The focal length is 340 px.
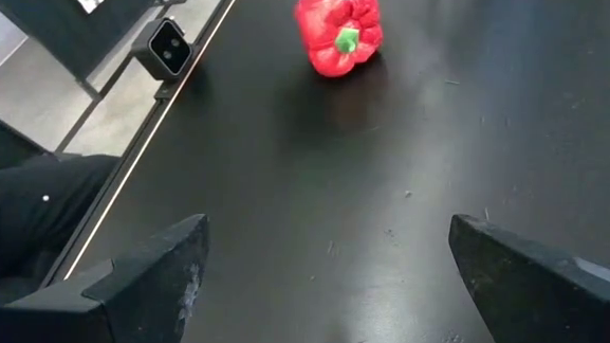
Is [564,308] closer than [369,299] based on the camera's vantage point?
Yes

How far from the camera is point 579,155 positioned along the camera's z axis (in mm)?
203

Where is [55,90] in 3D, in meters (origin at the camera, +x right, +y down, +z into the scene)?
(-1.692, -0.548, 2.365)

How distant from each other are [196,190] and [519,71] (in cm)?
26.2

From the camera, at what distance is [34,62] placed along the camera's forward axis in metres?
2.737

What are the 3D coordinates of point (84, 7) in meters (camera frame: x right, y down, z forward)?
(-1.445, -1.068, 2.286)

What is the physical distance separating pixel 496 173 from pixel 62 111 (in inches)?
101.76

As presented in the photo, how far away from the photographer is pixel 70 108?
217.8 centimetres

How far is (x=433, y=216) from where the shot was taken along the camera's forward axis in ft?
0.693

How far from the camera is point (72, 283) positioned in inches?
2.53

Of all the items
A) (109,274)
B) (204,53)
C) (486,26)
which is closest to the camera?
(109,274)

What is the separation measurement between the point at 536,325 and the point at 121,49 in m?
2.921

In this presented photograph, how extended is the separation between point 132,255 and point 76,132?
2357 mm

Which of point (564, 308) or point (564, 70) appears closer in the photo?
point (564, 308)

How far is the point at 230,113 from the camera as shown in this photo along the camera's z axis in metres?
0.323

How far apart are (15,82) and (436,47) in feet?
10.969

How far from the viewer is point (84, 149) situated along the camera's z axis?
1.915 meters

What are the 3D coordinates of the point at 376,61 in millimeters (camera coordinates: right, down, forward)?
(62, -94, 300)

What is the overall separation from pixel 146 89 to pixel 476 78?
213.6cm

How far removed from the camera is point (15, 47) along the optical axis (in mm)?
2778

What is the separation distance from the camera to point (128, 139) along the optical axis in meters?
1.819

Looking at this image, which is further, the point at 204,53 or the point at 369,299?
the point at 204,53

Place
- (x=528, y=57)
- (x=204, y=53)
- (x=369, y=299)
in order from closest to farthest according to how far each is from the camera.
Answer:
(x=369, y=299) → (x=528, y=57) → (x=204, y=53)
